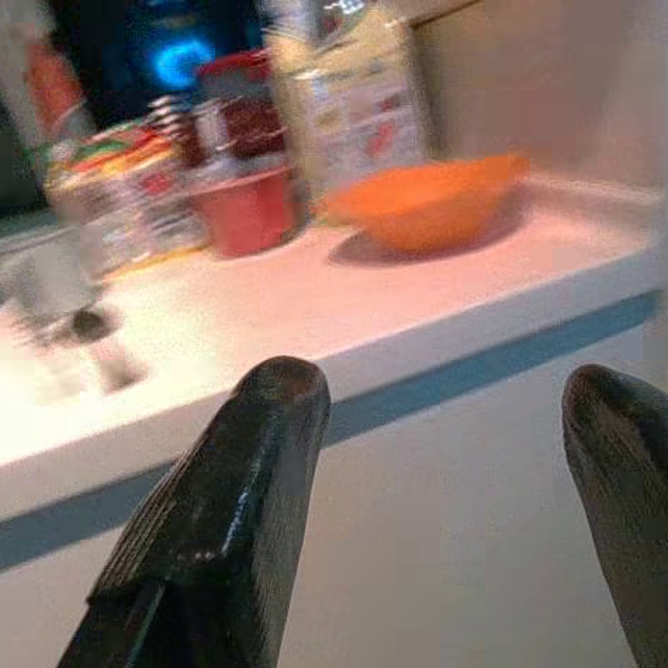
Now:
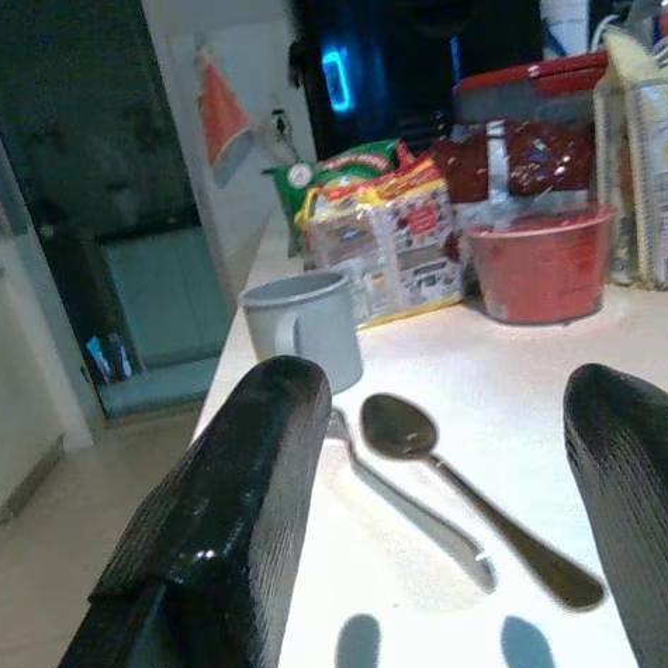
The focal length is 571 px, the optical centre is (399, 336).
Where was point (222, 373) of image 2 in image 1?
out of view
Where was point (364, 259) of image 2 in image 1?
[109, 218]
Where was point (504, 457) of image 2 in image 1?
[141, 337]
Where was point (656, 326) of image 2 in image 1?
[310, 251]
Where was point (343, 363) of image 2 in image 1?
[71, 295]
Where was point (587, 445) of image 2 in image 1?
on the gripper
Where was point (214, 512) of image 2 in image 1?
on the gripper
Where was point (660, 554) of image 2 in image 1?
on the gripper
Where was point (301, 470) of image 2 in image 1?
on the gripper
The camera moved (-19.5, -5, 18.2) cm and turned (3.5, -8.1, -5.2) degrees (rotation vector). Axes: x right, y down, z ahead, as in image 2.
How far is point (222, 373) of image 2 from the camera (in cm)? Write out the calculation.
In image 1: out of view, so can't triangulate
Depth by eye ≈ 48.8 cm
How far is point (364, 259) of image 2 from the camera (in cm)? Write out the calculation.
In image 1: (109, 218)
Lens distortion: small
Corrected for the turn = (109, 218) rotated by (-3.5, 8.1, 5.2) degrees = (216, 239)
Shift in x = 216 − 364 = -148 px
Pixels from centre = 216 − 399 = -183 px
Depth = (focal length × move right − pixels from centre × move ahead) ÷ shift = (571 × (-19.5) − (-183) × 18.2) ÷ (-148) = (-11134.5 − (-3330.6)) ÷ (-148) = -7803.9 ÷ (-148) = 52.7 cm
